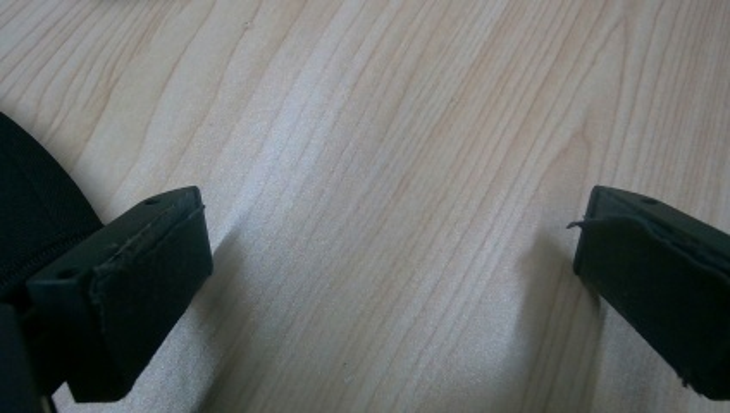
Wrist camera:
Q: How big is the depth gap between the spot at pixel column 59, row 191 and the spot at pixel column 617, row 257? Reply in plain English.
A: 2.3 cm farther.
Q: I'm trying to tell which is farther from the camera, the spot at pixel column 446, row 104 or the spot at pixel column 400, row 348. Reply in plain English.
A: It would be the spot at pixel column 446, row 104.
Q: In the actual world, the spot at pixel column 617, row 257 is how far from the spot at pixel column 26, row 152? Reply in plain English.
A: Estimated: 14.8 cm.
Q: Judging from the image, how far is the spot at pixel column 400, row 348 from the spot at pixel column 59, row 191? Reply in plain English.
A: Roughly 9.6 cm in a straight line.
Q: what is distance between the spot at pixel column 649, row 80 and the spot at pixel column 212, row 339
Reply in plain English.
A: Estimated: 15.0 cm.
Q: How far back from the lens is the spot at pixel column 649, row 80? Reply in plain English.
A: 11.9 cm, roughly.
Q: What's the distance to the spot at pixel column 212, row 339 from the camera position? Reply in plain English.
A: 8.8 cm or so.
